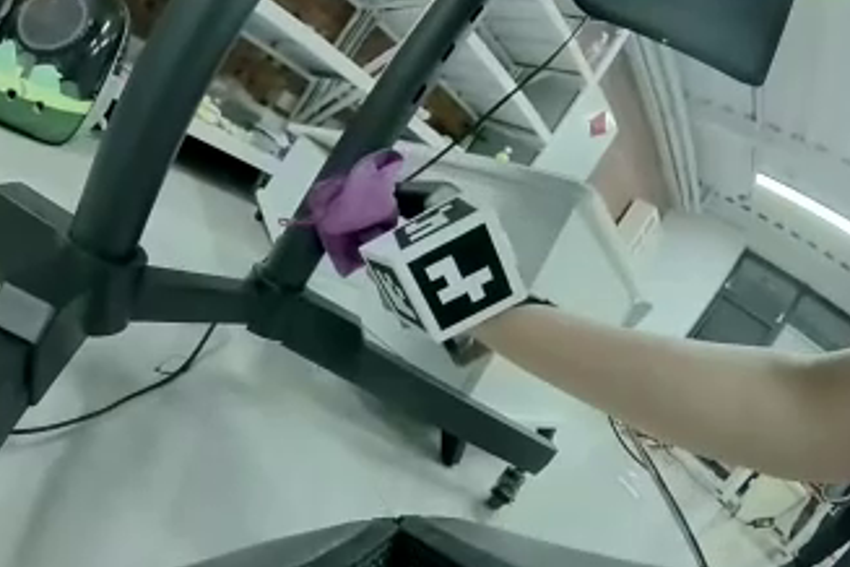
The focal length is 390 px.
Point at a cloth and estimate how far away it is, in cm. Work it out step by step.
Position in the image: (352, 204)
Edge pixels: (320, 240), (398, 180)
Size in pixels = √((398 - 320)² + (240 - 180)²) = 98 px
Actual size ≈ 9.1 cm
Distance = focal length × actual size / size in pixels = 390 × 9.1 / 98 = 36.2 cm
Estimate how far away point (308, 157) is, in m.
1.015
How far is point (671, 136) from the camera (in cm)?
324.5
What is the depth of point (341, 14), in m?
1.587
